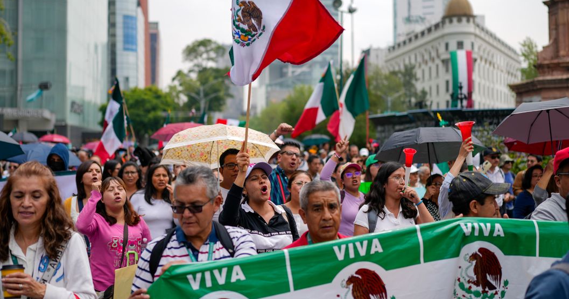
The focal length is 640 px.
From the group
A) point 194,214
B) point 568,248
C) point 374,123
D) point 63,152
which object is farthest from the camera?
point 374,123

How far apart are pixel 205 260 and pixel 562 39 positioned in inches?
934

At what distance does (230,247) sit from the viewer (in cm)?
360

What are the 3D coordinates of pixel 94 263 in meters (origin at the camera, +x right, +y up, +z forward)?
(-1.61, -0.97, 5.43)

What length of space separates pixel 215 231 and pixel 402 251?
117cm

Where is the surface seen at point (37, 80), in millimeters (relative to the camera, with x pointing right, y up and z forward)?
(-21820, 6097, 56400)

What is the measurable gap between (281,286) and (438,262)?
40.2 inches

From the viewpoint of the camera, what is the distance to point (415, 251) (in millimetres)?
3961

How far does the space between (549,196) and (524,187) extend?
2630 mm

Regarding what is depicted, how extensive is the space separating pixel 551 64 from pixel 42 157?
19427 millimetres

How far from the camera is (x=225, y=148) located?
6.79 m

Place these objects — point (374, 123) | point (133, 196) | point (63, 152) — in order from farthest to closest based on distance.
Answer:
point (374, 123), point (63, 152), point (133, 196)

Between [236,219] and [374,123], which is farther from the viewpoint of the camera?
[374,123]

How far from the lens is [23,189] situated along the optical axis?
347 centimetres

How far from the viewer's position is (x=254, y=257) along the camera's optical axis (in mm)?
3620

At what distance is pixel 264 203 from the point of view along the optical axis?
5.20 m

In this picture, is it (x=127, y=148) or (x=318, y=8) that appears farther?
(x=127, y=148)

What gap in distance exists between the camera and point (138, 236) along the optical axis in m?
5.65

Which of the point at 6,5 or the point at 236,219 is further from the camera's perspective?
the point at 6,5

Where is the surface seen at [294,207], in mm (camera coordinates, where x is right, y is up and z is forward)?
(98, -586, 6554)

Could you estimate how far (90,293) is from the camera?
3497 mm

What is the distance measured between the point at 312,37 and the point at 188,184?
230cm

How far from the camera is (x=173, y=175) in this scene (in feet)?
35.1
